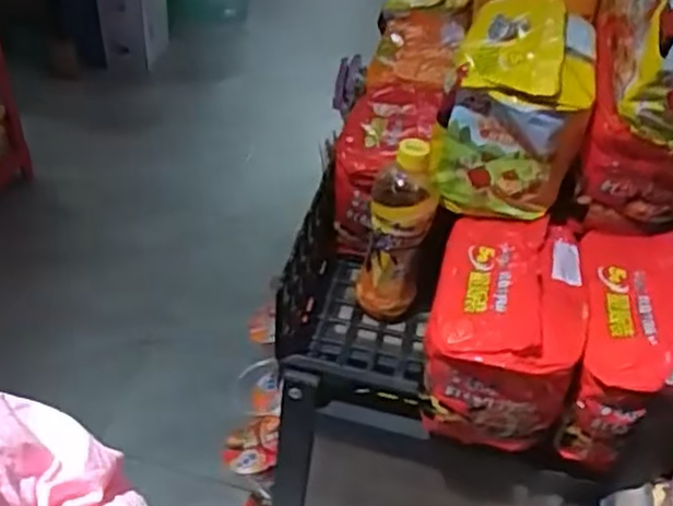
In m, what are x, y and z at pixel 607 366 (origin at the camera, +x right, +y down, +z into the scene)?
(0.239, 0.101, 0.676)

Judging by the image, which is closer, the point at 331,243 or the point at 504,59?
the point at 504,59

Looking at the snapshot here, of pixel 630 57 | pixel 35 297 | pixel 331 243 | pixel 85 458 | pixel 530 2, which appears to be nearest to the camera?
pixel 85 458

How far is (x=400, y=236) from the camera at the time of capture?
76.8cm

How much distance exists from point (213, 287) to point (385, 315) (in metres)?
1.217

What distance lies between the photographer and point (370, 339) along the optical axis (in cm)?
83.7

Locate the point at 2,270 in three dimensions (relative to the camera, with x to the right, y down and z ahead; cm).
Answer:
(-85.5, 4.5, 188.3)

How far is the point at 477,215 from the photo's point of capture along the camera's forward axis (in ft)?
2.602

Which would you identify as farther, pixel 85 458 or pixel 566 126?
pixel 566 126

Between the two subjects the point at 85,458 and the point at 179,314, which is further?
the point at 179,314

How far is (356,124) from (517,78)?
0.225 metres

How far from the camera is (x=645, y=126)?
0.682 metres

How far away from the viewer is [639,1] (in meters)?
0.704

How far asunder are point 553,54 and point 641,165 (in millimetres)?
133

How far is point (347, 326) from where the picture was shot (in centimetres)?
84.7

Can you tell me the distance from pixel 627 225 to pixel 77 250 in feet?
5.181

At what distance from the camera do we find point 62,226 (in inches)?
79.35

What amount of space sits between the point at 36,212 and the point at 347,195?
54.74 inches

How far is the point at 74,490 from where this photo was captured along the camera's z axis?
1.077 feet

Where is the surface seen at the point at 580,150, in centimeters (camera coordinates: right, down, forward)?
(23.5, -9.9, 74.8)

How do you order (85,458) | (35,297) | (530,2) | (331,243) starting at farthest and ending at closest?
1. (35,297)
2. (331,243)
3. (530,2)
4. (85,458)

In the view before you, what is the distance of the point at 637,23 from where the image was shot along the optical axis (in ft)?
2.299

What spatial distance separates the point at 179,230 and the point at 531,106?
1551 mm
